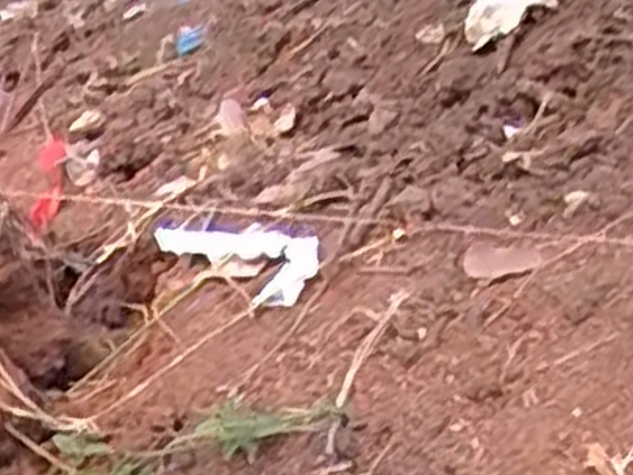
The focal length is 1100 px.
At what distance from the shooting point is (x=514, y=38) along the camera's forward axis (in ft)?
3.05

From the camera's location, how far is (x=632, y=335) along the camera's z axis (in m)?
0.65

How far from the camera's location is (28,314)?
2.844 ft

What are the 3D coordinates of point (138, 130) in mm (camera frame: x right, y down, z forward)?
(-186, -112, 1139)

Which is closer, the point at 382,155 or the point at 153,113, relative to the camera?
the point at 382,155

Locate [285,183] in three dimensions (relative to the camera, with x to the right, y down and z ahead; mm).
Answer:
(-26, -45, 909)

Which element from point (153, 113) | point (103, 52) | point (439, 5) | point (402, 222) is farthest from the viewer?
point (103, 52)

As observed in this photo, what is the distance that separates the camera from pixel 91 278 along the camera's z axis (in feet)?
3.11

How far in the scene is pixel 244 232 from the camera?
867mm

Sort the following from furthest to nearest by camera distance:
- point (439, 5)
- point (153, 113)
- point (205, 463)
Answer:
point (153, 113), point (439, 5), point (205, 463)

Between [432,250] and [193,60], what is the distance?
1.946ft

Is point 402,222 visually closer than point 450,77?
Yes

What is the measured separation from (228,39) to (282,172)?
0.36 meters

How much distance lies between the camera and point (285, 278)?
0.80m

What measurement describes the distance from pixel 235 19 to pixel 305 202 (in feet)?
1.64

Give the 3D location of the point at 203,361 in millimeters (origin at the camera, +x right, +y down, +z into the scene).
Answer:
(-79, 87, 770)

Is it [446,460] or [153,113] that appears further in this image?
[153,113]

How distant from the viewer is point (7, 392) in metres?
0.77

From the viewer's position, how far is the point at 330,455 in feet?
2.12

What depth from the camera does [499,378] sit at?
659 millimetres

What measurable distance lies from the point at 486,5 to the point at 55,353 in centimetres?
46.9

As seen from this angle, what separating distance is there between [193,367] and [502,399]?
0.23 meters

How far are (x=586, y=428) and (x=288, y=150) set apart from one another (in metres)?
0.45
